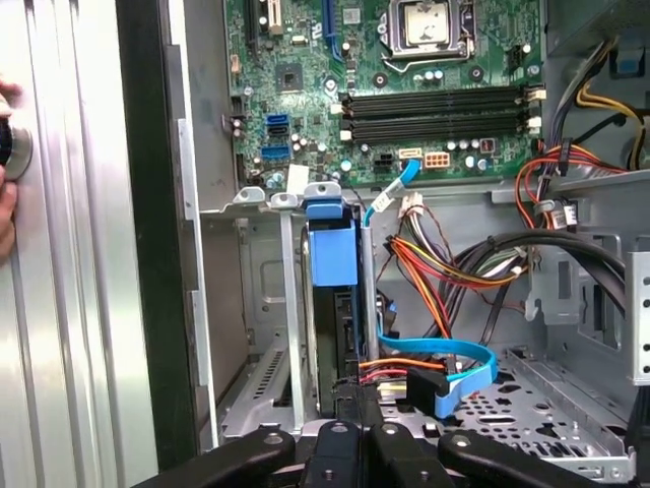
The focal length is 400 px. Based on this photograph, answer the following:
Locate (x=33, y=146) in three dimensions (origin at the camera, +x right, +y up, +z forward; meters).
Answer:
(-0.263, 0.092, 0.358)

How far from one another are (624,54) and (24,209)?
0.529 meters

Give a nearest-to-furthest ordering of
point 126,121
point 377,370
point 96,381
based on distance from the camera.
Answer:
point 126,121, point 377,370, point 96,381

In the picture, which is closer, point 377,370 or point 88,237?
point 377,370

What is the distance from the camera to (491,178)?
331 mm

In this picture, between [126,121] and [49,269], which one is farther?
[49,269]

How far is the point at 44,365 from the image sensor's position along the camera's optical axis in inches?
14.64

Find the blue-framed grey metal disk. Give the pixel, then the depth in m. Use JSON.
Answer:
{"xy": [333, 306], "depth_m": 0.197}

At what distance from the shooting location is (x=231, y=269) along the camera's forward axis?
1.048ft

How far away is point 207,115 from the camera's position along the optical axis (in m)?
0.280

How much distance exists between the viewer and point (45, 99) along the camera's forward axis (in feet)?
1.166

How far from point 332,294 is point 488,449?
10.4 cm

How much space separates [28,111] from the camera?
0.356m

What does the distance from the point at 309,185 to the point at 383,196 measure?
0.102m

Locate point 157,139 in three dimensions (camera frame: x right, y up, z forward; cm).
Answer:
(-7.3, 4.8, 17.4)

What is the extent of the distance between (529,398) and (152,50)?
0.970ft

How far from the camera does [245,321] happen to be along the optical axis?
34.7 centimetres

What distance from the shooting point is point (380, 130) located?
1.054ft
